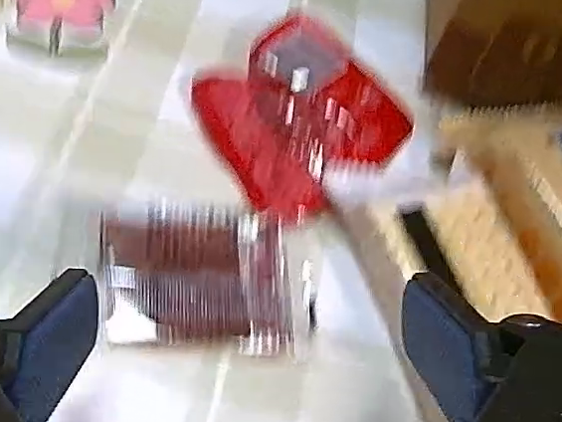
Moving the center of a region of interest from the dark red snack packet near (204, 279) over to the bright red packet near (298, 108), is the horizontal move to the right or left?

Right.

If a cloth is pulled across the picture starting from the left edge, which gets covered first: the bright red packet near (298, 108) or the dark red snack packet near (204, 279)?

The dark red snack packet.

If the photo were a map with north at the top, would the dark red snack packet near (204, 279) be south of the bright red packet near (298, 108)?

Yes.

